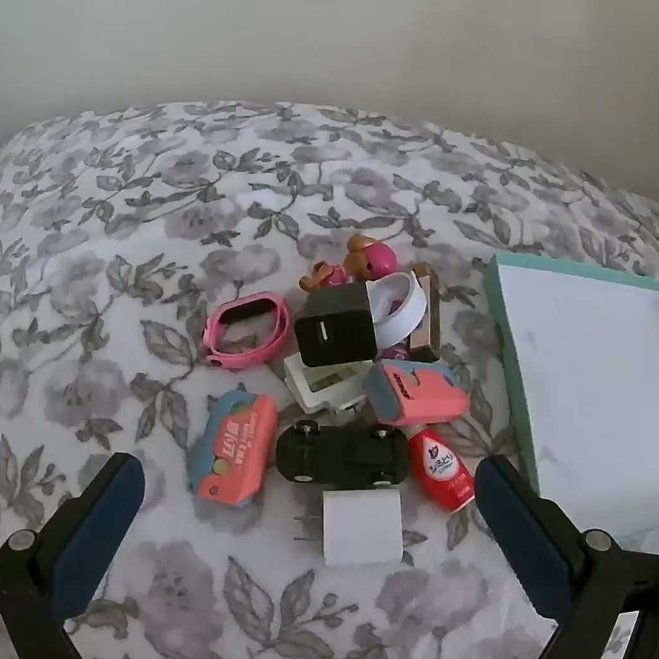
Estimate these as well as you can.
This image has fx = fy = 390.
The longest measurement of the black car is around 7.6 cm.
